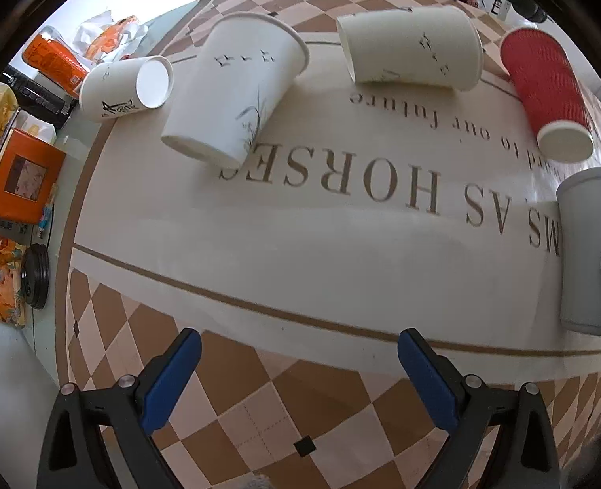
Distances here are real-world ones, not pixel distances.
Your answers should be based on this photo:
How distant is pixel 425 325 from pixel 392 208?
0.229ft

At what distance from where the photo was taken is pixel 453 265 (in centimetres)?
12.3

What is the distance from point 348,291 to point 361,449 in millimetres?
106

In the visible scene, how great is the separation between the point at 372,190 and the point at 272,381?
0.13 meters

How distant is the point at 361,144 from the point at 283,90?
6.1 cm

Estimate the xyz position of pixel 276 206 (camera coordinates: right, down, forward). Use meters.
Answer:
(-0.014, -0.023, 0.145)

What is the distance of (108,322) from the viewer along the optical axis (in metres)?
0.15

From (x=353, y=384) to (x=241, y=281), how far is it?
9.0 cm

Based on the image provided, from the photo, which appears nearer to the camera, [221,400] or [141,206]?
[221,400]

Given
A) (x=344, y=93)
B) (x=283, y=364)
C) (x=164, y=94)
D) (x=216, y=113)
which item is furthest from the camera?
(x=164, y=94)

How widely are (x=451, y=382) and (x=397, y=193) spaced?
10.6 cm

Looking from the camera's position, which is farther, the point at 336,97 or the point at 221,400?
the point at 336,97

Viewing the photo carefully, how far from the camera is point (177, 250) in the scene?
0.494 feet

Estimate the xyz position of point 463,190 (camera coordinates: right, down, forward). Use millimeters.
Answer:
(105, -36, 129)

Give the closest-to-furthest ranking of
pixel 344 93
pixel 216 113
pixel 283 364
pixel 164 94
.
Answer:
pixel 216 113, pixel 283 364, pixel 344 93, pixel 164 94

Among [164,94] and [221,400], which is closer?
[221,400]

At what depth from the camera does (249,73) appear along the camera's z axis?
0.345ft

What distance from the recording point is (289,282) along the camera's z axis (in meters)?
0.14

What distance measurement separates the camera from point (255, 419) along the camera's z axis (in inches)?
4.87

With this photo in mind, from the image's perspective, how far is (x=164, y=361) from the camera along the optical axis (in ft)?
0.25

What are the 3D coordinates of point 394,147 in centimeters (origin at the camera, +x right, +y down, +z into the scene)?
(6.0, -6.3, 14.1)

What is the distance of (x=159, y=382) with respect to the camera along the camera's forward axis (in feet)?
0.22

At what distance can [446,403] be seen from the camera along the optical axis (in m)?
0.06
